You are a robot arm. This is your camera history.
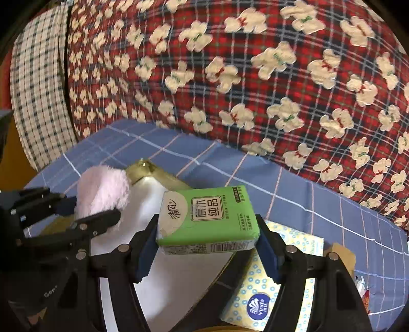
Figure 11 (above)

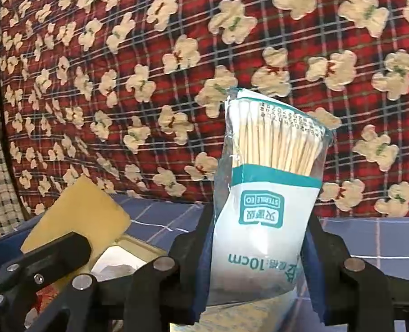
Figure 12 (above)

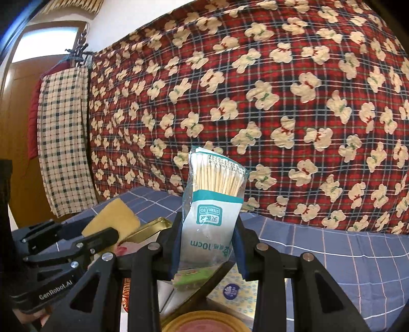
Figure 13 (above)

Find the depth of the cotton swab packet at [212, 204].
10.3 cm

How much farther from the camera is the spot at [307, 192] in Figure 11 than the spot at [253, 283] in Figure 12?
19.3 cm

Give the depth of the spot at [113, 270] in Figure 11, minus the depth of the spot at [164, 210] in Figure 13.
-42.5 cm

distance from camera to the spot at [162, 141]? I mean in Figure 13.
50.1 cm

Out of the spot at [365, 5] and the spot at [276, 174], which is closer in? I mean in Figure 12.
The spot at [276, 174]

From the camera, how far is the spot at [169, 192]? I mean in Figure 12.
58.1 cm

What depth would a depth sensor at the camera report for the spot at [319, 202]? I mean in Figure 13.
34.2 cm

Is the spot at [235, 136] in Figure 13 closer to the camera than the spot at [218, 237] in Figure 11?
No

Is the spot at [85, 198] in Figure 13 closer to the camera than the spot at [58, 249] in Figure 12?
No

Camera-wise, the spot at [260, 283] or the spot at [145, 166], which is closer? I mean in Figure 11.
The spot at [260, 283]

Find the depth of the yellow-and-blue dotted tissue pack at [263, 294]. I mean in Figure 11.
10.8 cm

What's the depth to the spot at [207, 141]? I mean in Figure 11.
38.6 cm

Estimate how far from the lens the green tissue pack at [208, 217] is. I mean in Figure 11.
10.1 cm

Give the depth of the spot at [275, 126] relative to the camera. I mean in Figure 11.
28.7 cm

